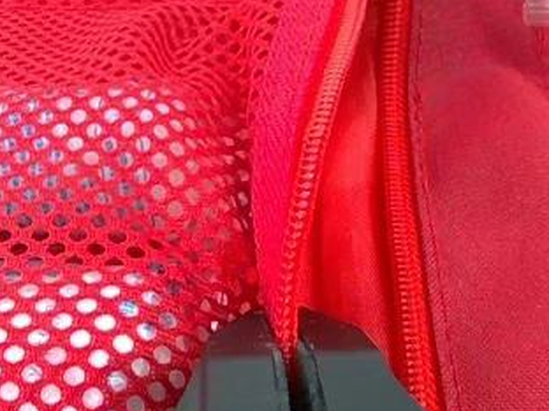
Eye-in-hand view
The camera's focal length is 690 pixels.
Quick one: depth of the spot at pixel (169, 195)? It's 11.2 cm away.
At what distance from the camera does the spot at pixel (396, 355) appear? Estimated at 10.5 cm.
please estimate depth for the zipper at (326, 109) The camera is 11.6 cm from the zipper at (326, 109).
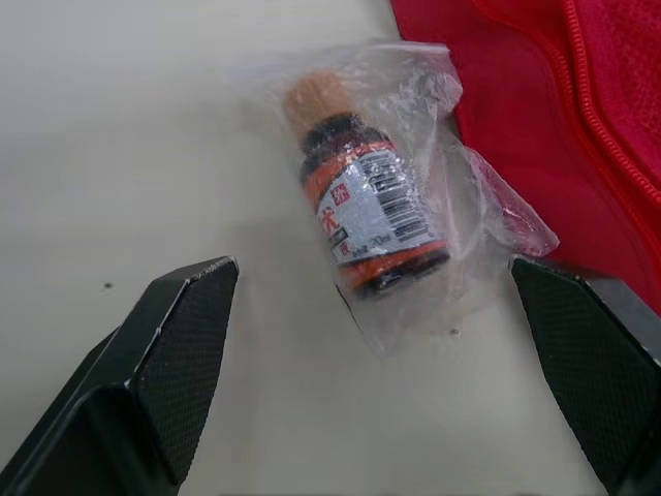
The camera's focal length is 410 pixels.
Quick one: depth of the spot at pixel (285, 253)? It's 10.8 cm away.
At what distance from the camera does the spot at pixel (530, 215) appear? Estimated at 11.0 cm.
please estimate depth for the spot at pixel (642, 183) The camera is 10.4 cm from the spot at pixel (642, 183).
